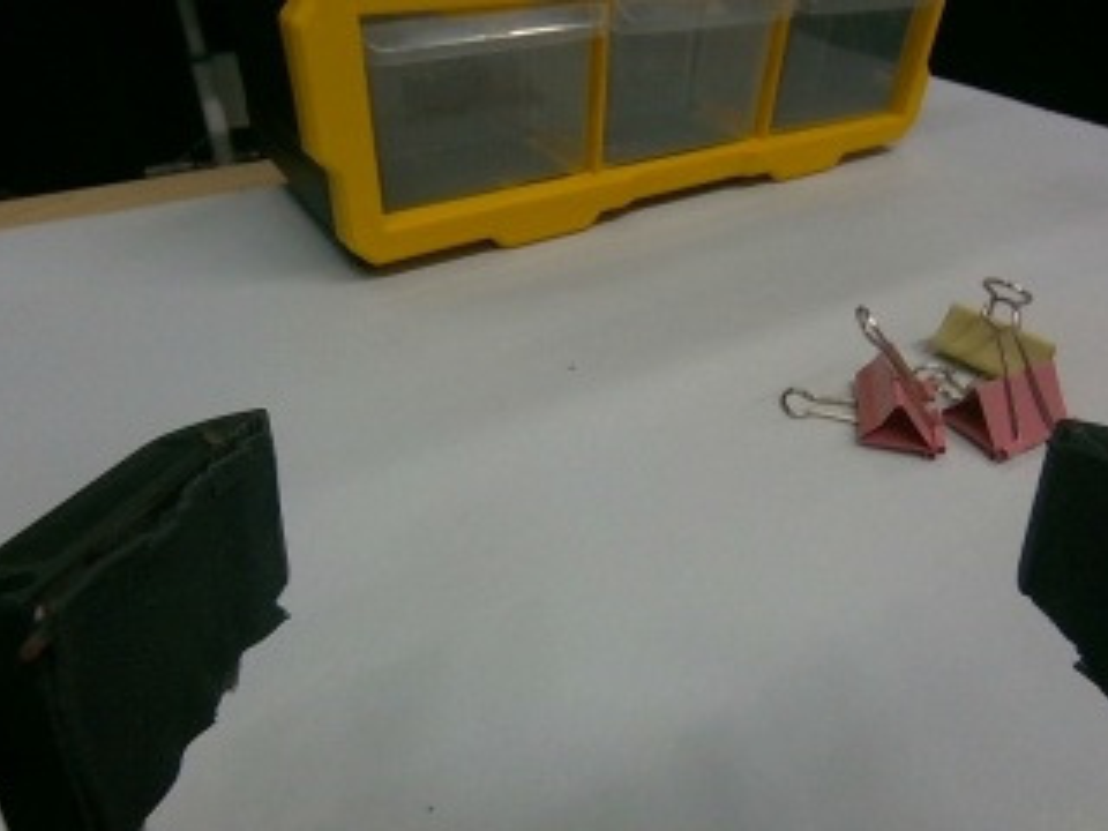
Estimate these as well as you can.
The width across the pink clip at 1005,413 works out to 2.8 centimeters.
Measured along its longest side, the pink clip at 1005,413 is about 4.0 centimeters.
